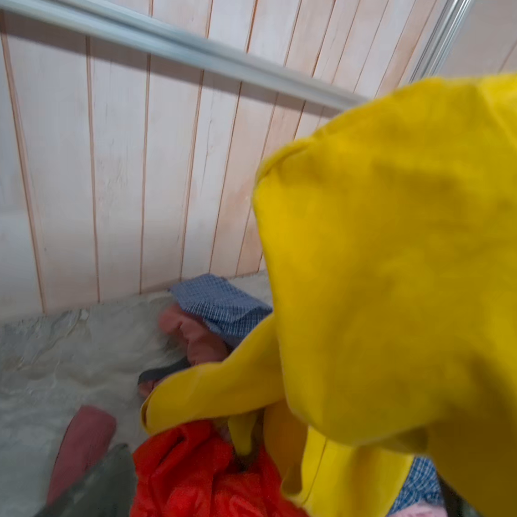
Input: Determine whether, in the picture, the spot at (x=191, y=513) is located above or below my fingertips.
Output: Below.
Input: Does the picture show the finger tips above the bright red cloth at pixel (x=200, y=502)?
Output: Yes.
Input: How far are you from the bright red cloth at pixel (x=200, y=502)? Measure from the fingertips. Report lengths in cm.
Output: ~21.9 centimeters.
